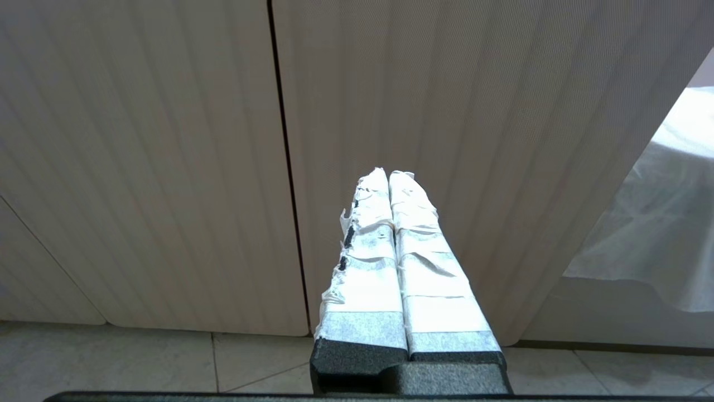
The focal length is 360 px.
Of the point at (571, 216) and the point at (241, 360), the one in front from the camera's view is the point at (571, 216).
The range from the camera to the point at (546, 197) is 0.47 m.
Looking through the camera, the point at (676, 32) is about 0.33 m away.
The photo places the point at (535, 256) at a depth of 0.55 m.
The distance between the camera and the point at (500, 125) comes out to 0.40 m.
